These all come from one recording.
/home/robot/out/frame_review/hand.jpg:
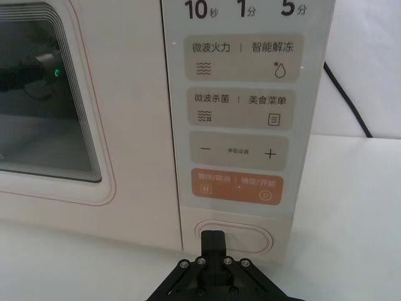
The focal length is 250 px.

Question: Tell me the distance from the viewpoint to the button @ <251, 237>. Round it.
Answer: 18 cm

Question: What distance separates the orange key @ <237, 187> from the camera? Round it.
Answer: 16 cm

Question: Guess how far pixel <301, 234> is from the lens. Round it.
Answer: 24 cm

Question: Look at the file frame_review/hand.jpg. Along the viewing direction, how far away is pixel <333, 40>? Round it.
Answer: 35 cm

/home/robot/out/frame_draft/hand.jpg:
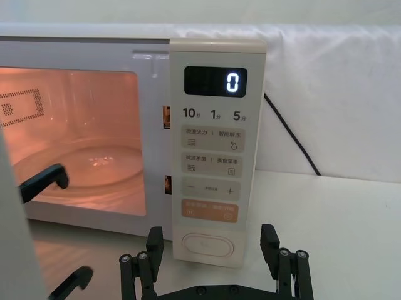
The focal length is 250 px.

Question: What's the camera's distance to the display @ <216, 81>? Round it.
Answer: 20 cm

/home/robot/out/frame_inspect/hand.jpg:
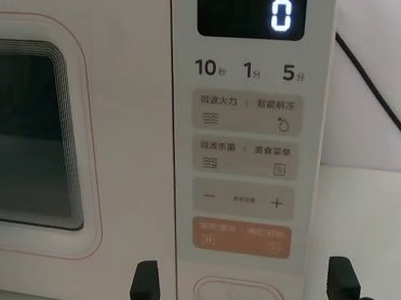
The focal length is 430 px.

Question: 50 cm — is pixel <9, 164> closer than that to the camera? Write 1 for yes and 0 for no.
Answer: 1

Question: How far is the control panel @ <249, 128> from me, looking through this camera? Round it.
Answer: 22 cm

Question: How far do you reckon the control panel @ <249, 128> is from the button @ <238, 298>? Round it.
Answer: 12 cm

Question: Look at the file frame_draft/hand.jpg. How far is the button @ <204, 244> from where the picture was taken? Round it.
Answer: 27 cm

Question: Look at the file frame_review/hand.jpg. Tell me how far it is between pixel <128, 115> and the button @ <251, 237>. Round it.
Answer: 12 cm

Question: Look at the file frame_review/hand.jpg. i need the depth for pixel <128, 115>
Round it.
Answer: 15 cm

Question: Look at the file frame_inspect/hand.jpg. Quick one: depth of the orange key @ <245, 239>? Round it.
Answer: 25 cm

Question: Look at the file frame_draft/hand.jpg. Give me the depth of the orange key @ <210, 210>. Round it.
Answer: 25 cm

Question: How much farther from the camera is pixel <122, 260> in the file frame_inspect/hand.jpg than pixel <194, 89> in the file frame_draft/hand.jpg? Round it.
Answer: 7 cm

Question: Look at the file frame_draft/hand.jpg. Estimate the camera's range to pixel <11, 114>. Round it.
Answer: 43 cm

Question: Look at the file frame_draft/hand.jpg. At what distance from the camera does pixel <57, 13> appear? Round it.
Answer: 56 cm

